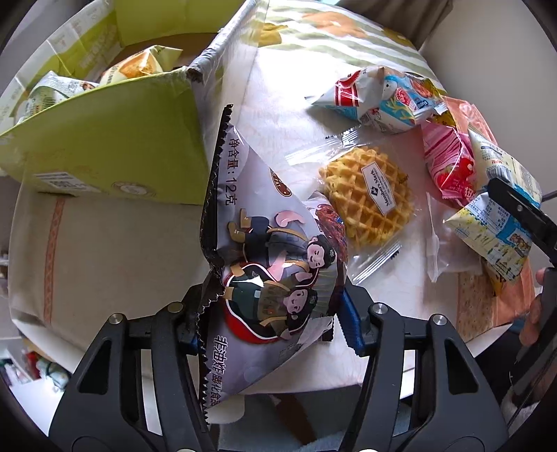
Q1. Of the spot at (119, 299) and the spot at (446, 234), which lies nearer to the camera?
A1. the spot at (119, 299)

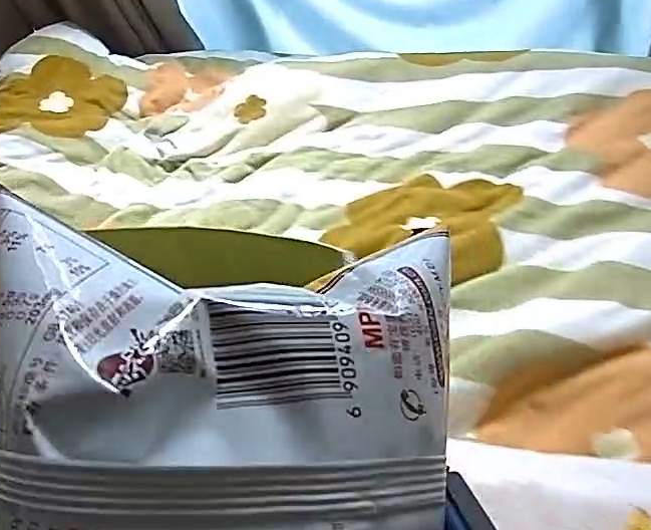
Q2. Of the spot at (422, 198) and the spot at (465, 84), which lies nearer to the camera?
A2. the spot at (422, 198)

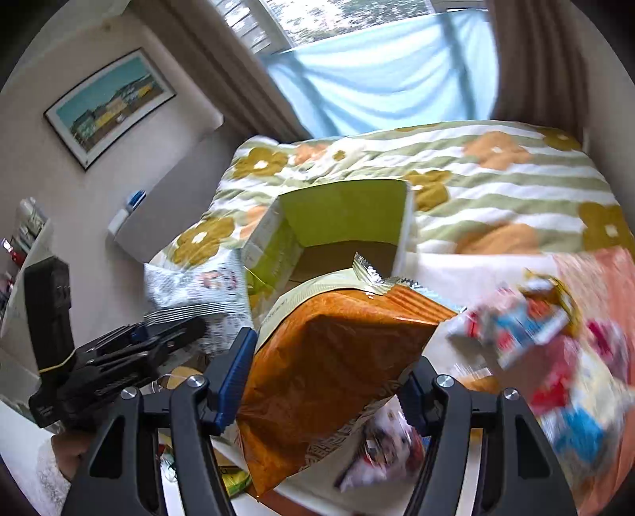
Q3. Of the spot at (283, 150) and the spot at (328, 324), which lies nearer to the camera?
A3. the spot at (328, 324)

